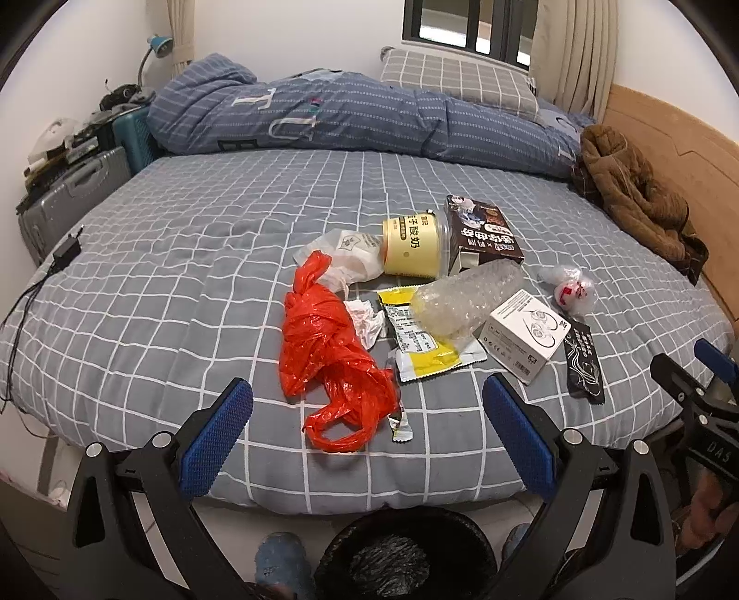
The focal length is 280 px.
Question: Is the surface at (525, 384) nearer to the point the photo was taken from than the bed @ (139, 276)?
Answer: Yes

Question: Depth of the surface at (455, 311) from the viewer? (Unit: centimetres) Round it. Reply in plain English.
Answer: The range from the camera to the surface at (455, 311) is 24cm.

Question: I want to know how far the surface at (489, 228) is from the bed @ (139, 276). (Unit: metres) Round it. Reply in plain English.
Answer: The vector from the surface at (489, 228) to the bed @ (139, 276) has a length of 0.49m.

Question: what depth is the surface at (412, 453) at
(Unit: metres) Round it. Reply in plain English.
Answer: The surface at (412, 453) appears at a camera distance of 0.19m.

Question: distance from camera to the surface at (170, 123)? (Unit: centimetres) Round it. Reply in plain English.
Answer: The z-distance from the camera to the surface at (170, 123) is 67cm.

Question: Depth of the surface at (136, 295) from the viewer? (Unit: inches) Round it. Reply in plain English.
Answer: The depth of the surface at (136, 295) is 11in.

